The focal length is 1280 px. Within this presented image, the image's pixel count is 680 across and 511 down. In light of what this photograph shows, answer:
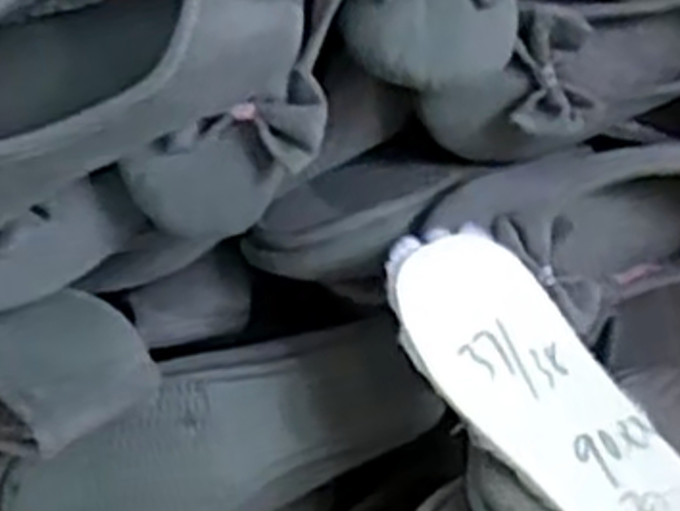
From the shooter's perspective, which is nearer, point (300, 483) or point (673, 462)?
point (673, 462)

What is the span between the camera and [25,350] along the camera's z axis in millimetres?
601

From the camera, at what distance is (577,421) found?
609mm

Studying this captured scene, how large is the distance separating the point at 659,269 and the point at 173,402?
29.2 centimetres

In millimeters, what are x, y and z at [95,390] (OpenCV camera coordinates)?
(-109, 61, 594)

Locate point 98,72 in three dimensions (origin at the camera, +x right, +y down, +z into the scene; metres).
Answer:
(-0.108, -0.083, 0.589)

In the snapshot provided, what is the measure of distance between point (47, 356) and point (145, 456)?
0.272 ft

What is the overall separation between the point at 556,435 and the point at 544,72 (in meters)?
0.194

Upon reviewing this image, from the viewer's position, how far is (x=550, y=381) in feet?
2.032

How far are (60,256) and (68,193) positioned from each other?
0.030m

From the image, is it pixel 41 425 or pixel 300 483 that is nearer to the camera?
pixel 41 425

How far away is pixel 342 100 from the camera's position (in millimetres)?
679

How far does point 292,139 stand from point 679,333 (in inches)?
11.88

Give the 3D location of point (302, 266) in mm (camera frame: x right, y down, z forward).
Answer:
(-19, 5, 661)

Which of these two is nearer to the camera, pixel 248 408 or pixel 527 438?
pixel 527 438

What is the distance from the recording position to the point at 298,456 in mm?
661

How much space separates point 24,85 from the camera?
59.1 centimetres

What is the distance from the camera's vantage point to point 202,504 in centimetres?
65.2

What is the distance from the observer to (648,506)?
0.584 metres

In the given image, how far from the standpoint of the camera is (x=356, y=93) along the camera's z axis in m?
0.682

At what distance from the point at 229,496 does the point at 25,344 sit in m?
0.127
